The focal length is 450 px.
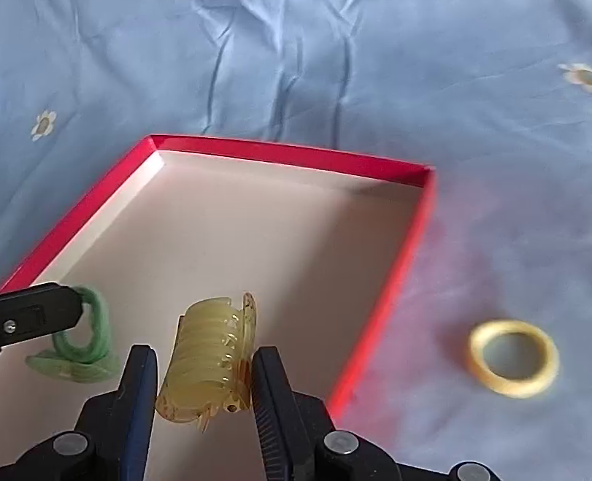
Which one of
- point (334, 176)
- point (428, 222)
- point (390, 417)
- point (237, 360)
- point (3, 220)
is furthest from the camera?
point (3, 220)

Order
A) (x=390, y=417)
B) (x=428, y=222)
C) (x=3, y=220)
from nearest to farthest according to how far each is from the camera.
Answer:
1. (x=390, y=417)
2. (x=428, y=222)
3. (x=3, y=220)

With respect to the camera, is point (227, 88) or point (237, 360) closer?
point (237, 360)

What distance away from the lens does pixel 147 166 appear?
0.320 meters

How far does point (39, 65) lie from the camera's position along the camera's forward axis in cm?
49.9

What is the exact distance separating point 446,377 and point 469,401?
15mm

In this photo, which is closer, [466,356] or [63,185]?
[466,356]

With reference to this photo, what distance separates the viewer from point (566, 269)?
7.41 inches

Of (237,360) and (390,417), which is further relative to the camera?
(390,417)

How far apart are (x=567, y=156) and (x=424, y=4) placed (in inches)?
7.97

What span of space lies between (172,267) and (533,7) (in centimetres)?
35.3

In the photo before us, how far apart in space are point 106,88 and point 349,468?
1.631 feet

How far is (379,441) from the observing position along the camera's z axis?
0.533 ft

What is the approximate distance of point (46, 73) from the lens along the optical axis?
1.633 ft

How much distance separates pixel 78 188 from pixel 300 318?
0.273m

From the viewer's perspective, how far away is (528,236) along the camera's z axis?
20.9 cm

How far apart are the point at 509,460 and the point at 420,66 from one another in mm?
283

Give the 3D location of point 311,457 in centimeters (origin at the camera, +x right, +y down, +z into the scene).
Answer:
(0.4, 3.9, 7.6)

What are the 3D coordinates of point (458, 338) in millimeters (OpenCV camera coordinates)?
(73, 42, 187)

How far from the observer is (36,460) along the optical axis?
0.202 ft

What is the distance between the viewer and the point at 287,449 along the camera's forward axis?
7.7cm

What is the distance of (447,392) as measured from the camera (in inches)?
6.71

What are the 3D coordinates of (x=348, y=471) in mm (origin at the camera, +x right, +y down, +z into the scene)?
(11, 40, 72)
